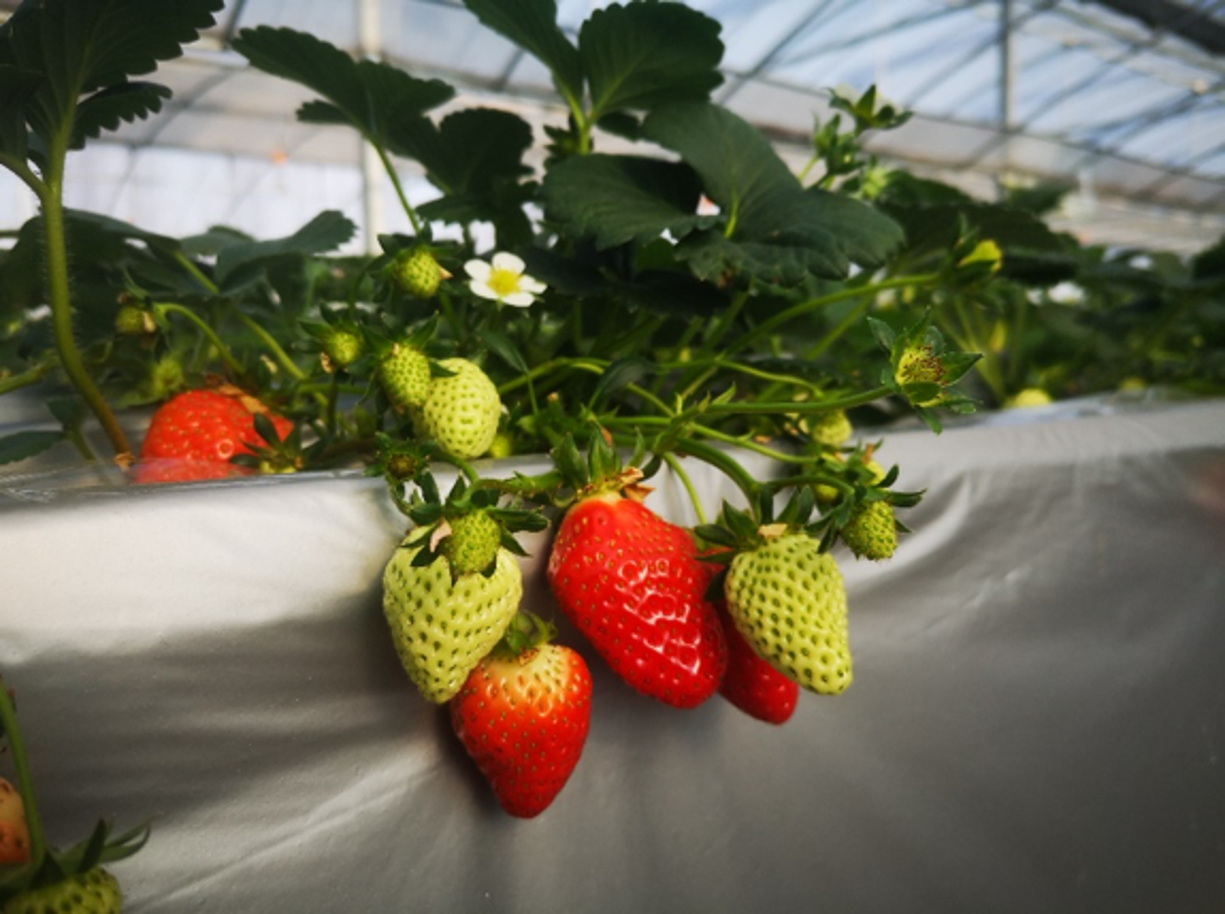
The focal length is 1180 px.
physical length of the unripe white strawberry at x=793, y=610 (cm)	3.6
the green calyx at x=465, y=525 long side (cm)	2.9
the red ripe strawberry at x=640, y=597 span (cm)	5.2
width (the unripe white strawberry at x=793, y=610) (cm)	2.4
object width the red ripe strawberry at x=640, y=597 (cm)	3.0
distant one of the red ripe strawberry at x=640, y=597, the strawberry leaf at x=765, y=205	strawberry leaf
